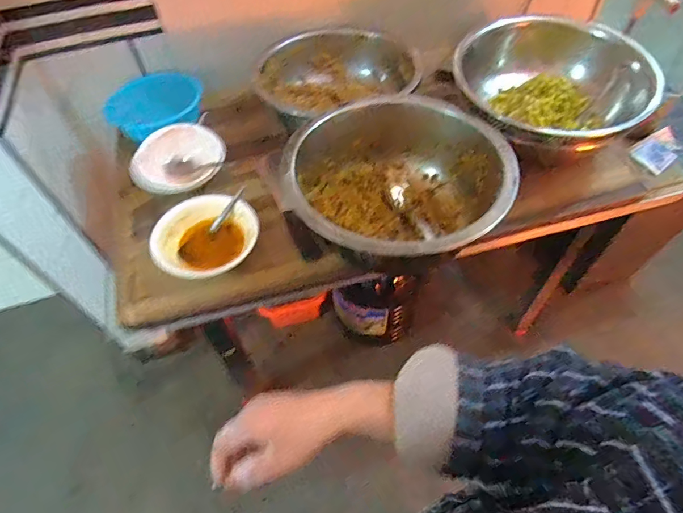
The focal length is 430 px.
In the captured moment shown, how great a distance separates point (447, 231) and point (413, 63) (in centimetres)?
40.9

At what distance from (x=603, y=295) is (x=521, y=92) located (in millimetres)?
876

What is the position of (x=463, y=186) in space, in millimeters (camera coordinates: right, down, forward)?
(218, -124, 776)

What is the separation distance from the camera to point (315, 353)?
1.451 m

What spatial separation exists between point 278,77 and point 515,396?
881mm

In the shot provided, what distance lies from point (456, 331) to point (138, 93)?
1131mm

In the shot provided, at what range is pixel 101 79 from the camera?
969 mm

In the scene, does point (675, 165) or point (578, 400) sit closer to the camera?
point (578, 400)

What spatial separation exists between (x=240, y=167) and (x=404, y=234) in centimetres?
37.5

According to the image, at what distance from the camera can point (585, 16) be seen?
3.941ft

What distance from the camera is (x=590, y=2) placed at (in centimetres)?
118.7

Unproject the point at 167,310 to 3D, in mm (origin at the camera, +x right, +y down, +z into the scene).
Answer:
(-288, 90, 718)

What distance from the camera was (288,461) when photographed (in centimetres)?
37.0

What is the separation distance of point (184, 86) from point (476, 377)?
0.830 meters

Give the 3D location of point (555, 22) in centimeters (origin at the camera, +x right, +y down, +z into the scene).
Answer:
(40.8, -44.7, 83.0)

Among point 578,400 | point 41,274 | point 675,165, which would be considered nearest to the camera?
point 578,400

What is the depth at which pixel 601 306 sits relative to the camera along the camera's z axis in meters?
1.434

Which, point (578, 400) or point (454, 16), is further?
point (454, 16)

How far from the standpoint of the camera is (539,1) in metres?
1.198

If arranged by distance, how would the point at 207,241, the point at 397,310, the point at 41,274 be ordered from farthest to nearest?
the point at 397,310 → the point at 41,274 → the point at 207,241

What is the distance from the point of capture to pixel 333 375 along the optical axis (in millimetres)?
1452

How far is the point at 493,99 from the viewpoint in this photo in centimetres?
92.7

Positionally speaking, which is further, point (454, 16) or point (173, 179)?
point (454, 16)
